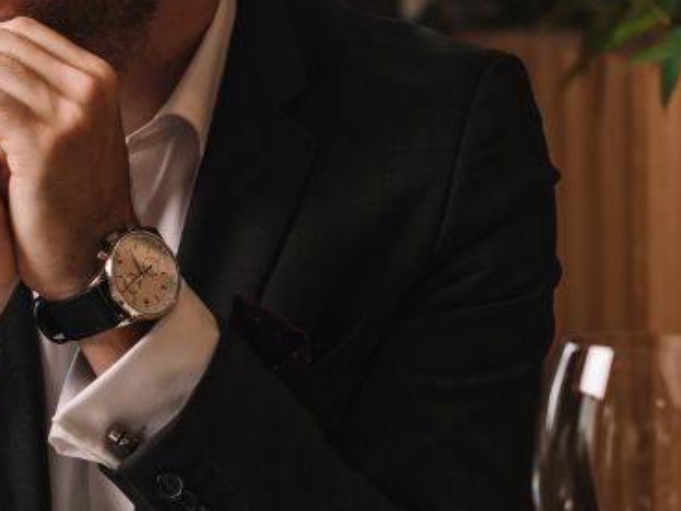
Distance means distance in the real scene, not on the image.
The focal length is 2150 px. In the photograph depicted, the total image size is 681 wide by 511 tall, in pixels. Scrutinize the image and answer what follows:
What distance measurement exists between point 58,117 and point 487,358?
0.42 meters

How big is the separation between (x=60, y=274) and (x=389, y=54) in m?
0.47

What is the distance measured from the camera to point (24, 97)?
1277 millimetres

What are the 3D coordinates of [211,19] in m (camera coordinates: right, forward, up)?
(-0.10, 1.65, 0.18)

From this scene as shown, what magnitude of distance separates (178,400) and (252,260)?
28 cm

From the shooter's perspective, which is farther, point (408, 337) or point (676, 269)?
point (676, 269)

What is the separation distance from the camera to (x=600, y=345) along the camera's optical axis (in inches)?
36.9

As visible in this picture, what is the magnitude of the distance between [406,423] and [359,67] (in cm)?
30

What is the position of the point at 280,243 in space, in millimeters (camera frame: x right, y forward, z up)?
(-43, 1550, 9)

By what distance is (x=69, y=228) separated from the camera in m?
1.27

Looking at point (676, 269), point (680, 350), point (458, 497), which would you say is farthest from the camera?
point (676, 269)

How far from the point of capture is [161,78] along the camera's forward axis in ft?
5.37

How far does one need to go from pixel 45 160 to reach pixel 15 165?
19 millimetres

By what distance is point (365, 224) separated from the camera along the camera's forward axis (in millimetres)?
1555

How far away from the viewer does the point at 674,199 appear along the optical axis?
2.08 m

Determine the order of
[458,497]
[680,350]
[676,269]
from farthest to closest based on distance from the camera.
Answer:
1. [676,269]
2. [458,497]
3. [680,350]

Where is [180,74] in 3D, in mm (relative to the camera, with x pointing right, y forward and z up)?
(-123, 1640, 138)

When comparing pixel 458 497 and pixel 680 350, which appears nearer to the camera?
pixel 680 350

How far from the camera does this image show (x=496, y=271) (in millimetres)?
1579

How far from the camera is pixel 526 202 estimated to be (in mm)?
1617

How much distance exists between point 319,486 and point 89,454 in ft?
0.47

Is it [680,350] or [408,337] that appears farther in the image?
[408,337]

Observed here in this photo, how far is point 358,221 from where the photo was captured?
1.55 m
